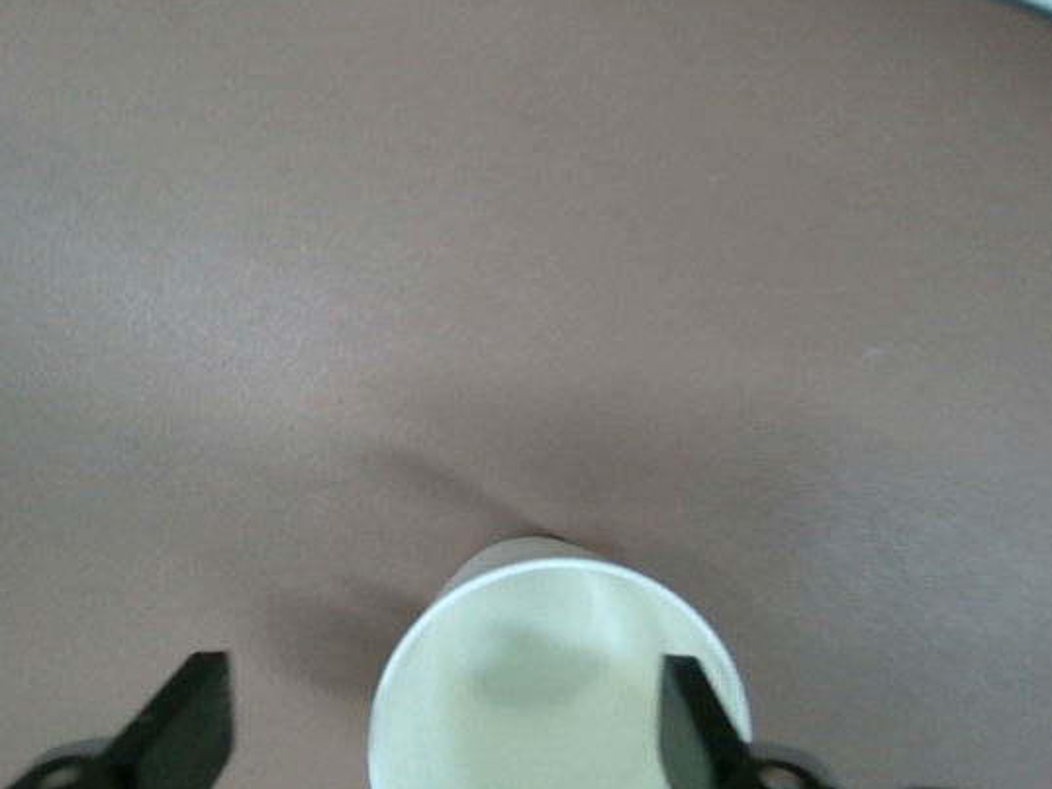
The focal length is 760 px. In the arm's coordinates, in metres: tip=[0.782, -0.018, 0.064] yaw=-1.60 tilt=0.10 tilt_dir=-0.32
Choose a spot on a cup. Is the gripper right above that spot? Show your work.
Cup: at (514, 756)
Spot straight below the gripper: (452, 618)
Gap right in the image ≈ 0.016 m
Gap up in the image ≈ -0.033 m
Image right, in the arm's axes = (cos(yaw), sin(yaw)) = (cos(-1.60), sin(-1.60)) = (-0.029, -1.000)
Image up, in the arm's axes = (-sin(yaw), cos(yaw)) = (1.000, -0.029)
Move = gap right · image right + gap up · image up = 0.016 · (-0.029, -1.000) + (-0.033) · (1.000, -0.029) = (-0.033, -0.015) m
New position = tip + move = (0.782, -0.018) + (-0.033, -0.015) = (0.749, -0.033) m
Distance to move = √((-0.033)² + (-0.015)²) = 0.036 m
Lined up (within 0.02 m)? 0.036 ≥ 0.02, so no
